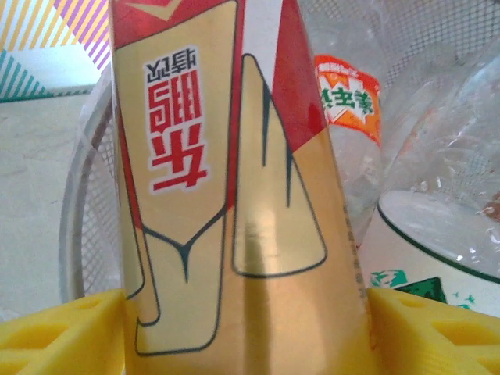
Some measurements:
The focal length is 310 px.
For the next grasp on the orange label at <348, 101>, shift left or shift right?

right

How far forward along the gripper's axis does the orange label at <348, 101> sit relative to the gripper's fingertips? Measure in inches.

about 2.8 inches

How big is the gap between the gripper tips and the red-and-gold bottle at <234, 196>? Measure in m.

about 0.040 metres

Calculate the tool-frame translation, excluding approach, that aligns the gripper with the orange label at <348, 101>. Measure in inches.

1.8 inches to the right and 1.9 inches up

